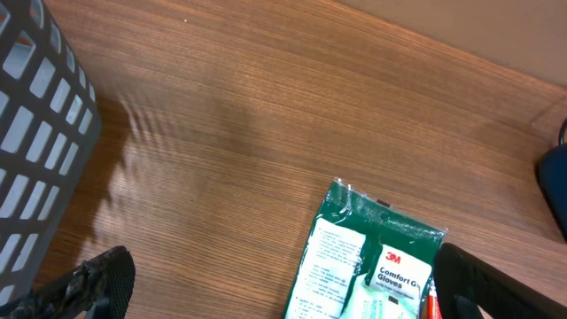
Q: Compared with point (438, 69), is point (207, 180) closer to the camera?
A: yes
Q: What is the direct line distance between point (294, 298) and point (251, 302)? A rough figure will do. Say it as you would aloud.
A: forty-two millimetres
Q: Now find how far point (204, 187) is from point (438, 69). A rough figure will do. Say it as you would aloud.
A: three hundred forty-three millimetres
Q: does point (251, 302) sit further than 100 millimetres away from the lens
A: yes
